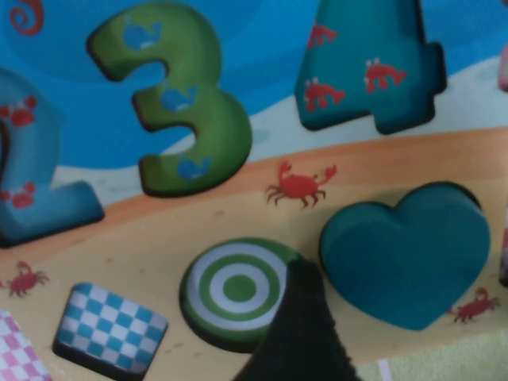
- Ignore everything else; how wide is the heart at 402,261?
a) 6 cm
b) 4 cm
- b
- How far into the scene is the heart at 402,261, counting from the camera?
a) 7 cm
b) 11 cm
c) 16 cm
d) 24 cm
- b
